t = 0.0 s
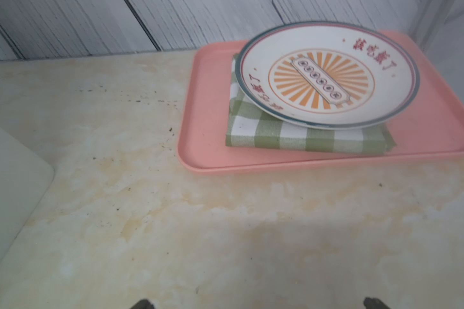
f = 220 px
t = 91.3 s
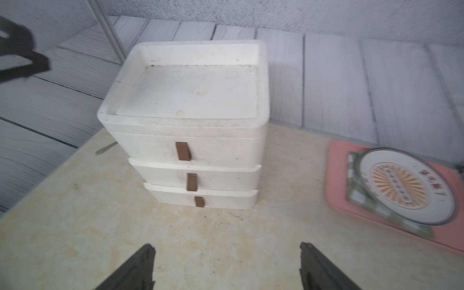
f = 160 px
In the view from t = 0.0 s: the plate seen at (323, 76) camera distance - 0.242 m
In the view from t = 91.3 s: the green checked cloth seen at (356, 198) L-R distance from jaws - Right: 0.305 m
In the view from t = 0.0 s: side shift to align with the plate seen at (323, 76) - Right: 0.068 m
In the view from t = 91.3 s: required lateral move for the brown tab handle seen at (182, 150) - Left
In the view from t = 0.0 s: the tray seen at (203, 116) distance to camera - 0.251 m
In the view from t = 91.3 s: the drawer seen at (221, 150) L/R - Left
